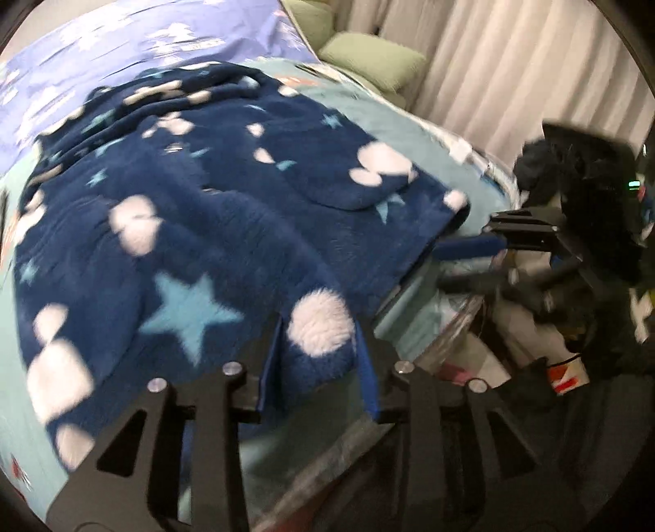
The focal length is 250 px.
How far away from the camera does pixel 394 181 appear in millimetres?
218

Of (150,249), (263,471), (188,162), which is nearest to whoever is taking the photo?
(263,471)

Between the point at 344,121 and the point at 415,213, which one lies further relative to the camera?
the point at 344,121

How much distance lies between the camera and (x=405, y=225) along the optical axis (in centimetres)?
19.3

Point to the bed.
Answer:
(413,122)

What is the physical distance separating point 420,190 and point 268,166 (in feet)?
0.47

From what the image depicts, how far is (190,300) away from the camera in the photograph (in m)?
0.12

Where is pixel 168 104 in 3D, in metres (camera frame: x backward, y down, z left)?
(-0.236, -0.197, 0.191)

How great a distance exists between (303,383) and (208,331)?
0.06 metres

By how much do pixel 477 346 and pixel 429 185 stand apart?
0.38 m

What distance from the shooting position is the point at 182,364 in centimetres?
10.6

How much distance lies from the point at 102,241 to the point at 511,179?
2.712 ft

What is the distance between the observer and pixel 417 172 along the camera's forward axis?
0.24 metres

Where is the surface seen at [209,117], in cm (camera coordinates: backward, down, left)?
(-24.8, -17.0, 12.9)

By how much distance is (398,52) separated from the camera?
796 mm

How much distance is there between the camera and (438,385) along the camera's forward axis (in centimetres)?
7.0

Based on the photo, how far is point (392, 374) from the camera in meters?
0.07

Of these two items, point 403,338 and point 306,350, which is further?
point 403,338
